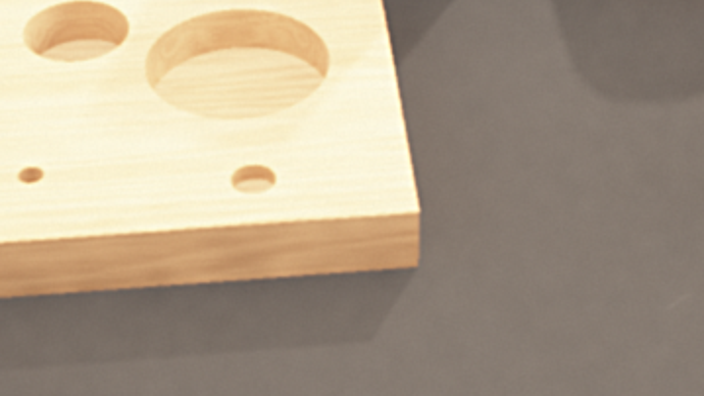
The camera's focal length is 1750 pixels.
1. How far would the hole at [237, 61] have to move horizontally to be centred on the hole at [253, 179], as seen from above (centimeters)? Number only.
5.3
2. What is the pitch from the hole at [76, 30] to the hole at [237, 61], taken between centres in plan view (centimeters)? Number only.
5.1
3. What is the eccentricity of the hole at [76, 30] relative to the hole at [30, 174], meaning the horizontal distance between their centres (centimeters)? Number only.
6.6
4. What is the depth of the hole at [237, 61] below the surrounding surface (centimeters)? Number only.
1.4
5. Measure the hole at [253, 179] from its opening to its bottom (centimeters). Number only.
0.5
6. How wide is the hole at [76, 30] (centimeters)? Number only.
3.1
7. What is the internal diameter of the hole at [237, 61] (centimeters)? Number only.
5.3
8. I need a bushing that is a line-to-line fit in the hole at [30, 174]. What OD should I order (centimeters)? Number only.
0.7
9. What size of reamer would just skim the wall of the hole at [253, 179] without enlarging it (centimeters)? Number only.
1.3
